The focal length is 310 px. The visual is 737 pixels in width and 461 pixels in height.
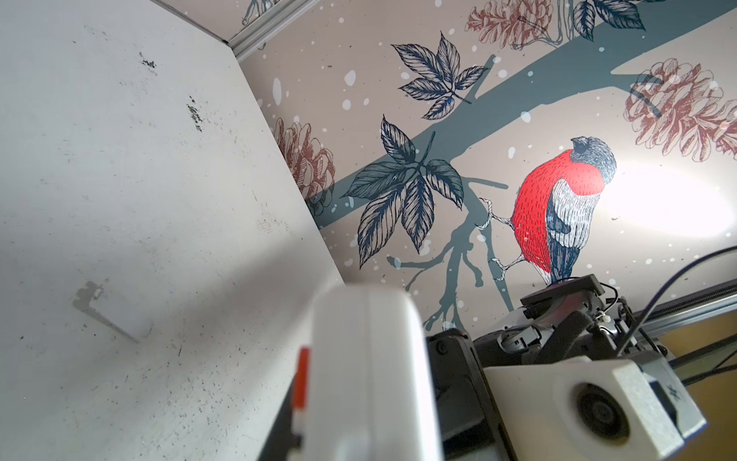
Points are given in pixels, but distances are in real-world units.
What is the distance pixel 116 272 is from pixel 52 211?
0.071 m

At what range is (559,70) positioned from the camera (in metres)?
0.683

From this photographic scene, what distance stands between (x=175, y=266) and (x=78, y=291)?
0.337 feet

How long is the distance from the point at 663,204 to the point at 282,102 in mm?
898

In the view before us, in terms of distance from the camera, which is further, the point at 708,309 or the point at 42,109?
the point at 708,309

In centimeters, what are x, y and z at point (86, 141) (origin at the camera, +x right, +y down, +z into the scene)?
(-29.4, -8.7, 29.3)

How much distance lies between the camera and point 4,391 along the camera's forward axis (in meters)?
0.186

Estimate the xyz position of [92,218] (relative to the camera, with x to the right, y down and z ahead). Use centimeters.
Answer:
(-26.3, -1.1, 27.3)

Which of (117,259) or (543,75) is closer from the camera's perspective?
(117,259)

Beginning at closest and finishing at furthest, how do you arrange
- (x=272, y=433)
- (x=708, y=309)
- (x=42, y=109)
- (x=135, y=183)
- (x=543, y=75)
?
(x=272, y=433) → (x=42, y=109) → (x=135, y=183) → (x=543, y=75) → (x=708, y=309)

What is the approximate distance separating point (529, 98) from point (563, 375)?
69.1 cm

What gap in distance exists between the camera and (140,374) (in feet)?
0.879

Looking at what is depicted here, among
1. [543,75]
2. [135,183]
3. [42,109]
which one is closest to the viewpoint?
[42,109]

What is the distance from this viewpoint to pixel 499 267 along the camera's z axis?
0.799m

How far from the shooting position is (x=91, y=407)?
8.90 inches

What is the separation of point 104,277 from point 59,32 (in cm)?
27.6

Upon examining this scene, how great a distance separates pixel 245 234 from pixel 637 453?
0.474m

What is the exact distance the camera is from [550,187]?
739 millimetres

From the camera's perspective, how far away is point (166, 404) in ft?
0.920

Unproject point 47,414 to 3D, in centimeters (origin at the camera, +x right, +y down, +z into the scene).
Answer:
(-22.0, 11.7, 20.2)

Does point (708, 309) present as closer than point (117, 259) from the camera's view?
No

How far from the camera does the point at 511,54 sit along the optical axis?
69.1 centimetres

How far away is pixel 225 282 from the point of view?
1.342 feet
